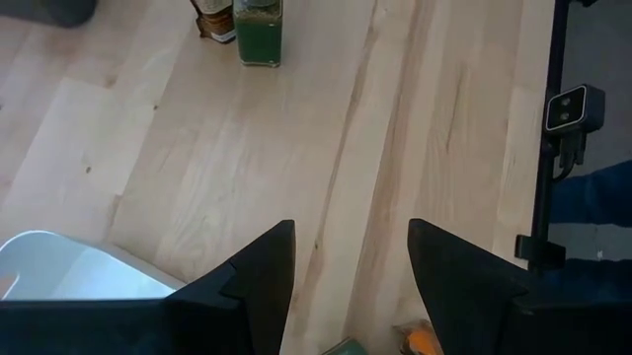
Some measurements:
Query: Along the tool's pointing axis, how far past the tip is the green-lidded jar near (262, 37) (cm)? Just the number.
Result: 22.4
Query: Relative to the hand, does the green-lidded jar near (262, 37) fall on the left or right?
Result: left
